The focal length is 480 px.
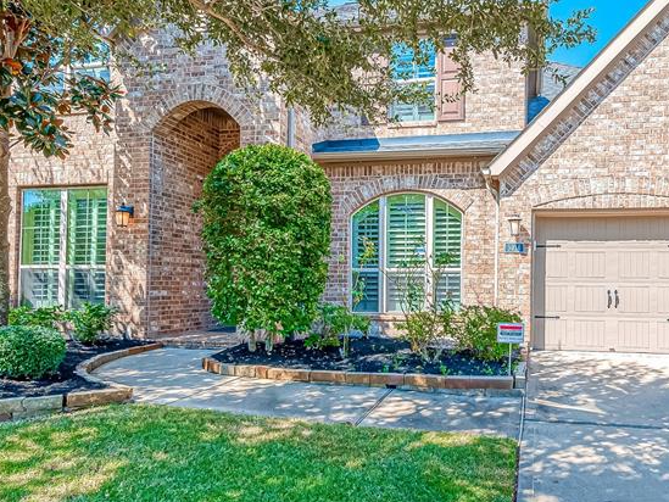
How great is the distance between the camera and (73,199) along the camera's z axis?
11.3 m

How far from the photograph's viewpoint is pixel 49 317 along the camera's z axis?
10.3m

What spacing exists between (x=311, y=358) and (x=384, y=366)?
1.29 meters

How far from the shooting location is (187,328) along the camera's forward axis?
11131 millimetres

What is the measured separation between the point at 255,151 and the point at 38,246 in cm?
625

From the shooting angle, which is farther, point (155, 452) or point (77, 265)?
point (77, 265)

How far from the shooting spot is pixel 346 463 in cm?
358

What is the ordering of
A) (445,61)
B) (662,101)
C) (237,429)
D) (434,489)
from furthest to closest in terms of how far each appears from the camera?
(445,61) → (662,101) → (237,429) → (434,489)

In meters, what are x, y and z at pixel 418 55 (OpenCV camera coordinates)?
(1.01, -2.20, 5.46)

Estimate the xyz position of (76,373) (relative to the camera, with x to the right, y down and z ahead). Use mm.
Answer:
(-3107, 1578, 6863)

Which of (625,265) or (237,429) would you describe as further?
(625,265)

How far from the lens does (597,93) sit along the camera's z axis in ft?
25.0

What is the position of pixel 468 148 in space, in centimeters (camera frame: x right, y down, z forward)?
(258, -193, 879)

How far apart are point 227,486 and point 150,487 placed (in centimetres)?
49

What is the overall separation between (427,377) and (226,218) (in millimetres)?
3913

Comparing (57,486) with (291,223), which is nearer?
(57,486)

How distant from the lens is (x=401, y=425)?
175 inches

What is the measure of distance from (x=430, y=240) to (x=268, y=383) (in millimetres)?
4293

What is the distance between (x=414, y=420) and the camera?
457 centimetres

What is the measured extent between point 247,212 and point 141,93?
478 cm

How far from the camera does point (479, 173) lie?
29.0ft

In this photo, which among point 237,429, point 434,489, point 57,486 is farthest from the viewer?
point 237,429

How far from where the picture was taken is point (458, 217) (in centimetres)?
901
